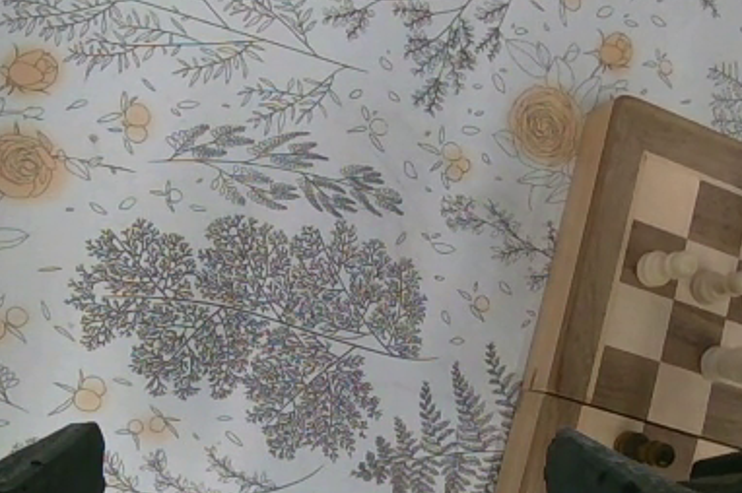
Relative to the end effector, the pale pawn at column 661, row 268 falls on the right.
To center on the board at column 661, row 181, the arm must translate right.
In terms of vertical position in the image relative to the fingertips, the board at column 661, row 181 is further up.
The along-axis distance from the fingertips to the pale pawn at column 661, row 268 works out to 0.169 m.
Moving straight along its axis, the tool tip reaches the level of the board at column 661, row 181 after 0.205 m.
